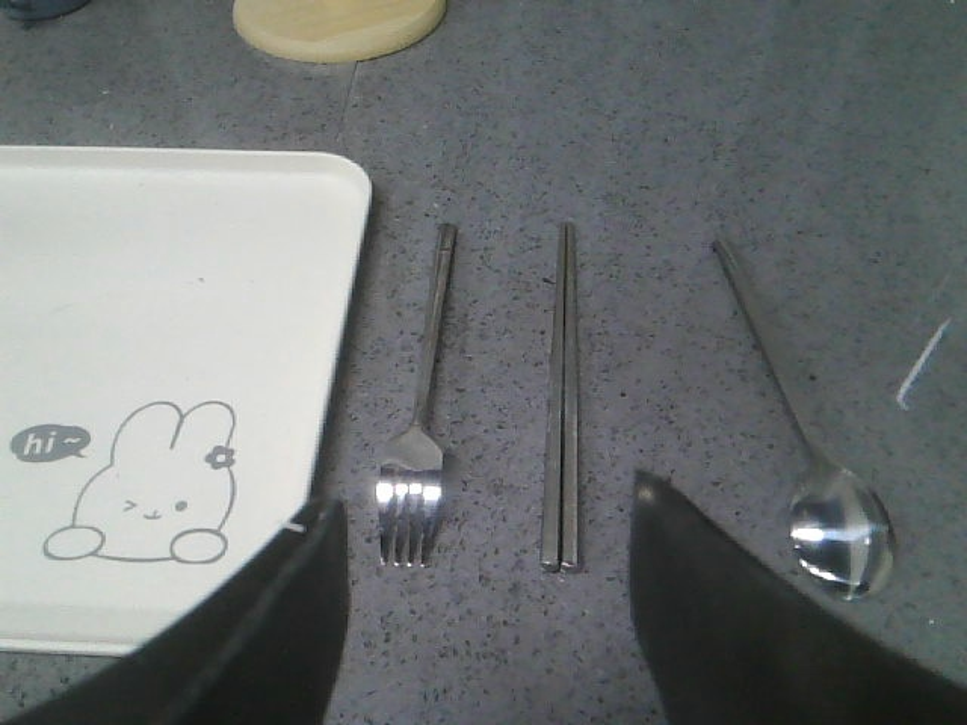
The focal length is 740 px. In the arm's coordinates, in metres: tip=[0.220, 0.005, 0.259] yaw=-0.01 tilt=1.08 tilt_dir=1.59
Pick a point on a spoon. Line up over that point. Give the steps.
Spoon: pixel (807, 452)
Spot straight below the gripper: below the picture
Offset right in the picture ≈ 0.118 m
Offset up in the picture ≈ 0.111 m
Picture right, in the arm's axes = (cos(yaw), sin(yaw)) = (cos(-0.01), sin(-0.01)) = (1.000, -0.010)
Picture up, in the arm's axes = (-sin(yaw), cos(yaw)) = (0.010, 1.000)
Move = offset right × picture right + offset up × picture up = 0.118 × (1.000, -0.010) + 0.111 × (0.010, 1.000) = (0.119, 0.110) m
Target = tip + move = (0.220, 0.005) + (0.119, 0.110) = (0.339, 0.115) m
Length of the move = √(0.119² + 0.110²) = 0.162 m
Lined up before the move (within 0.02 m)? 0.162 ≥ 0.02, so no
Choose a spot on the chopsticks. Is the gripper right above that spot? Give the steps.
Chopsticks: pixel (565, 394)
Spot straight below the gripper: below the picture
Offset right in the picture ≈ 0.025 m
Offset up in the picture ≈ 0.139 m
Picture right, in the arm's axes = (cos(yaw), sin(yaw)) = (cos(-0.01), sin(-0.01)) = (1.000, -0.010)
Picture up, in the arm's axes = (-sin(yaw), cos(yaw)) = (0.010, 1.000)
Move = offset right × picture right + offset up × picture up = 0.025 × (1.000, -0.010) + 0.139 × (0.010, 1.000) = (0.026, 0.139) m
Target = tip + move = (0.220, 0.005) + (0.026, 0.139) = (0.246, 0.144) m
Length of the move = √(0.026² + 0.139²) = 0.141 m
Lined up (within 0.02 m)? 0.141 ≥ 0.02, so no
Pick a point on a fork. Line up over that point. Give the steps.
Fork: pixel (420, 440)
Spot straight below the gripper: below the picture
Offset right in the picture ≈ -0.035 m
Offset up in the picture ≈ 0.115 m
Picture right, in the arm's axes = (cos(yaw), sin(yaw)) = (cos(-0.01), sin(-0.01)) = (1.000, -0.010)
Picture up, in the arm's axes = (-sin(yaw), cos(yaw)) = (0.010, 1.000)
Move = offset right × picture right + offset up × picture up = -0.035 × (1.000, -0.010) + 0.115 × (0.010, 1.000) = (-0.034, 0.115) m
Target = tip + move = (0.220, 0.005) + (-0.034, 0.115) = (0.186, 0.120) m
Length of the move = √((-0.034)² + 0.115²) = 0.120 m
Lined up before the move (within 0.02 m)? 0.120 ≥ 0.02, so no
